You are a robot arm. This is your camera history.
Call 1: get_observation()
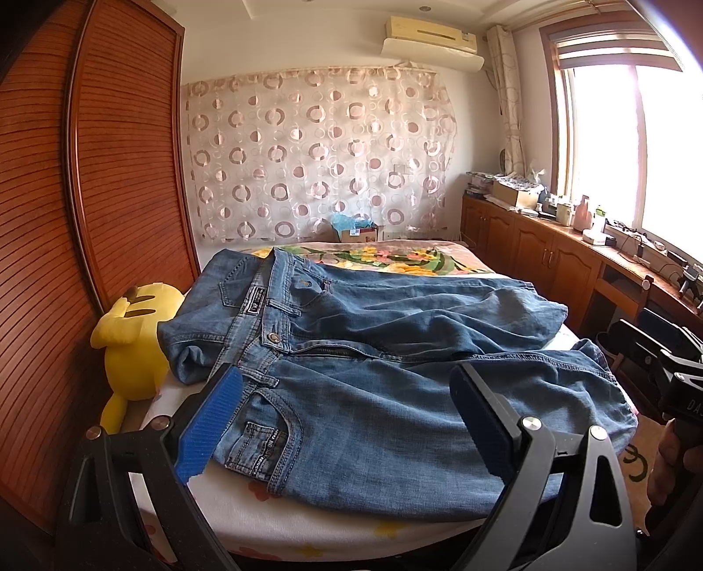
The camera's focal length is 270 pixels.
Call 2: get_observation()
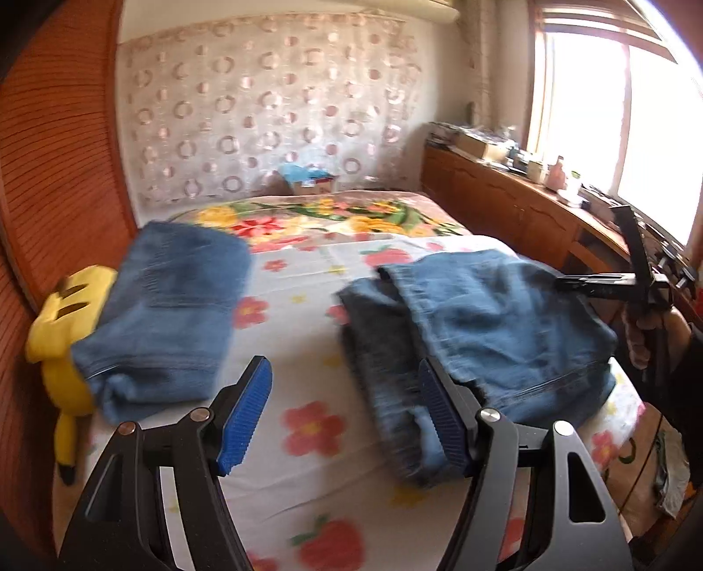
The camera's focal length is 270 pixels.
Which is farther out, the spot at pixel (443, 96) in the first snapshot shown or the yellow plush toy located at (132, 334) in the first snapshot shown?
The spot at pixel (443, 96) in the first snapshot shown.
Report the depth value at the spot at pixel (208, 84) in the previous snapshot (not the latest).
It's roughly 4.9 ft from the lens.
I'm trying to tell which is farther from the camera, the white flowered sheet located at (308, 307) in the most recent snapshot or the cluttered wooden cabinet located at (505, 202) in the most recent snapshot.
The more distant is the cluttered wooden cabinet.
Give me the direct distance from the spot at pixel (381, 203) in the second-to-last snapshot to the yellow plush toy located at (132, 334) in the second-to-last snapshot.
They're about 6.7 ft apart.
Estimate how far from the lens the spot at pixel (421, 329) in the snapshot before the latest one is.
About 1.2 ft.
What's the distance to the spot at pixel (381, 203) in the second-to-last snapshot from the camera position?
7.0 ft, roughly.
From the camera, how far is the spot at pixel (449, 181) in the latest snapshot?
6.0 ft, roughly.
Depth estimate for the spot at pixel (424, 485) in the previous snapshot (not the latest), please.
That's 0.6 ft.
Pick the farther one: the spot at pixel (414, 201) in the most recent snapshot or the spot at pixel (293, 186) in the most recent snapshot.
The spot at pixel (293, 186) in the most recent snapshot, it's more distant.
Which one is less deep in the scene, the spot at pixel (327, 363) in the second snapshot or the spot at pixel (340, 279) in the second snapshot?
Should be the spot at pixel (327, 363) in the second snapshot.
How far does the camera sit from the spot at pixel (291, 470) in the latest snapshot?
It's about 0.6 ft away.
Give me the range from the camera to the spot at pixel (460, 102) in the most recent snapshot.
The camera is 5.8 ft from the spot at pixel (460, 102) in the most recent snapshot.
